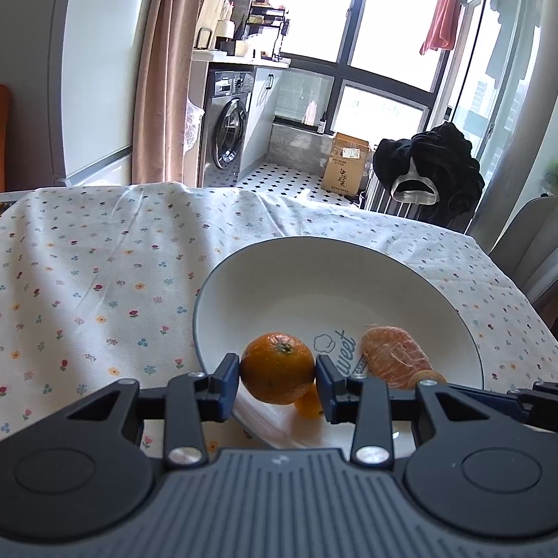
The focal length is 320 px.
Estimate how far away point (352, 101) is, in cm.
234.1
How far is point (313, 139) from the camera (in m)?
2.536
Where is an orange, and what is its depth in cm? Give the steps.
Location: (276, 367)
Opposite edges: (277, 332), (277, 404)
Size in the image = 404 - 332 = 72 px
Real size ≈ 3.4 cm
Depth = focal length × real size / size in the image = 320 × 3.4 / 72 = 15.1 cm
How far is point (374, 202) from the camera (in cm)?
119.3
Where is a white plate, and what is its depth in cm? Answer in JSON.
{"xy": [321, 291], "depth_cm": 26.6}
